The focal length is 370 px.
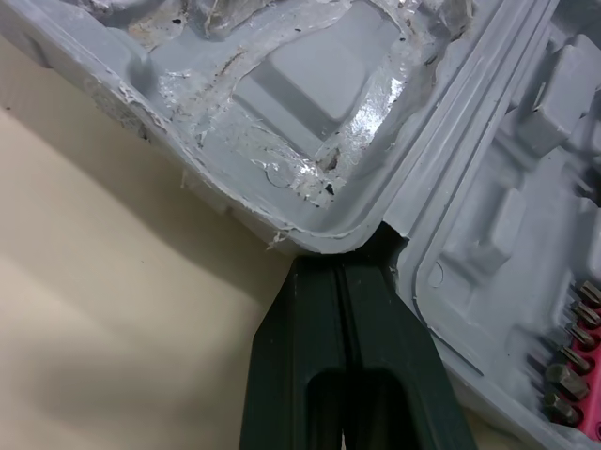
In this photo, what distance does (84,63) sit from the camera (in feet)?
0.226

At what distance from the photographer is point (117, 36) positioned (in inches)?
3.19

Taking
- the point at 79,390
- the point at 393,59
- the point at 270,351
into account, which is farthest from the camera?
the point at 393,59

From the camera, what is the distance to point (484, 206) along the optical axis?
0.114 m

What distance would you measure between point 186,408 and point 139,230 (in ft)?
0.157

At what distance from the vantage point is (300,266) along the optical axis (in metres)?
0.075

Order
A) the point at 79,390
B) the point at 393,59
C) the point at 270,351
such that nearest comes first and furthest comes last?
the point at 270,351, the point at 79,390, the point at 393,59

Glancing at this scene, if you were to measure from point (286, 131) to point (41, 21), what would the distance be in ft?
0.195

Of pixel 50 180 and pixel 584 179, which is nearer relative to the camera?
pixel 50 180

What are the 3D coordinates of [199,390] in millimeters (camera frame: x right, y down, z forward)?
(-25, 41, 95)

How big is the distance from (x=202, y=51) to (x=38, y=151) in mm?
52

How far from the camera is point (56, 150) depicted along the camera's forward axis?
0.100 metres

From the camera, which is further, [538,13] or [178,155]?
[538,13]

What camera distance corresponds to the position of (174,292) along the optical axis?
0.326 ft

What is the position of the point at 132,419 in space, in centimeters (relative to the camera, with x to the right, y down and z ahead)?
(-3.9, 4.6, 9.0)

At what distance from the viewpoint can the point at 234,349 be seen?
100 mm

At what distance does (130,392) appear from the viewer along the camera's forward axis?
3.57 inches

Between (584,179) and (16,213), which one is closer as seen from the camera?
(16,213)

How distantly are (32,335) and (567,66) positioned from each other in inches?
7.90

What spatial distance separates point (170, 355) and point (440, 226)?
0.076 m

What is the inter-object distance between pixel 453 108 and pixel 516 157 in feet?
0.151

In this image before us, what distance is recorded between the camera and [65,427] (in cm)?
8.5

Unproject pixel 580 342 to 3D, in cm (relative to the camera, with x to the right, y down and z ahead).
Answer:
(8.5, 3.3, 10.8)
